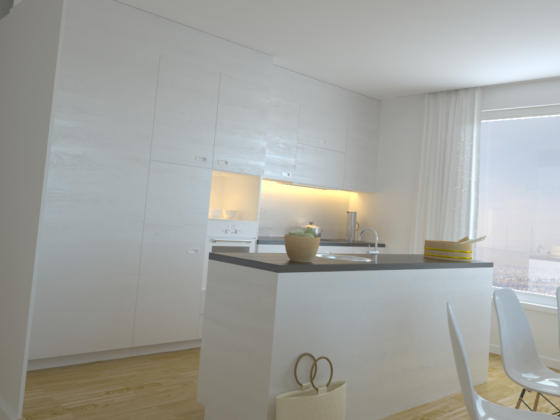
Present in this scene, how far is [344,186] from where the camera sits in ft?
20.0

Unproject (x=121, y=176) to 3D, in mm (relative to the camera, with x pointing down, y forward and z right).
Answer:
(-252, 4007, -1202)

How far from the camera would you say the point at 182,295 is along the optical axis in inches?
175

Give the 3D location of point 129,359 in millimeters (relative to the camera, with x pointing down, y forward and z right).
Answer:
(1149, 4176, -1161)

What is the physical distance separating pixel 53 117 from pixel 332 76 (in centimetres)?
346

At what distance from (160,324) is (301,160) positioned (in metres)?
2.27

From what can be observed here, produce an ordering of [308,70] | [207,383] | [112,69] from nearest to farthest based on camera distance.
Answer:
[207,383], [112,69], [308,70]

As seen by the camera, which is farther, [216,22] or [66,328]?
[216,22]

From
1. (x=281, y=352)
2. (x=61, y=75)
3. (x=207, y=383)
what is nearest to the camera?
(x=281, y=352)

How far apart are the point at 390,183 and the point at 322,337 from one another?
12.2ft

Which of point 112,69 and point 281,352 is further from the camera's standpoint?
point 112,69

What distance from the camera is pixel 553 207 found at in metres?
5.07

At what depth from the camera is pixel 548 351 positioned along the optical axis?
4.97 meters

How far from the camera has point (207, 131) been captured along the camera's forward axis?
4521mm

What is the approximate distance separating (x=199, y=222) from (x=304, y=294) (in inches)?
74.9

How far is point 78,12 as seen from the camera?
3.71 m

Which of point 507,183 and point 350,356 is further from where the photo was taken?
point 507,183

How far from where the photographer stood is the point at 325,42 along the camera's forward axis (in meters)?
4.47

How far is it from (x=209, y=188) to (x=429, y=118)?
2806 mm

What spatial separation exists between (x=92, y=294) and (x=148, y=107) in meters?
1.46

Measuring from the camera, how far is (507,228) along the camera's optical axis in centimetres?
539

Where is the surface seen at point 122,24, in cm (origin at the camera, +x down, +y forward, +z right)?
(-140, 393, -119)

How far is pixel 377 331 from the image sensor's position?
3284 millimetres
